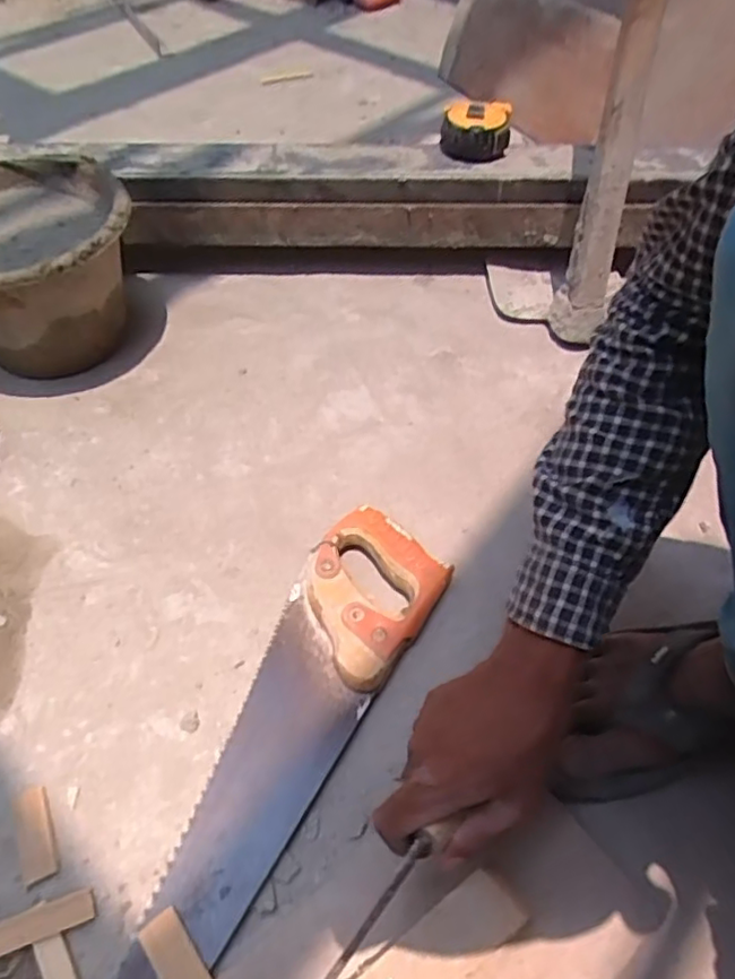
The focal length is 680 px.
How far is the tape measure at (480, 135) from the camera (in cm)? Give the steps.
Edges: (440, 131), (510, 131)
Physical size ~ 8.4 cm
Size in pixels = 510 - 440 = 70 px
Depth = focal length * physical size / size in pixels = 680 * 8.4 / 70 = 81.6 cm
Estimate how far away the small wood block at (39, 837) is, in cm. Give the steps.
Edges: (29, 787), (42, 881)
Physical size ~ 6.7 cm
Size in pixels = sqrt((42 - 29)**2 + (881 - 787)**2) = 95 px
Depth = focal length * physical size / size in pixels = 680 * 6.7 / 95 = 48.0 cm
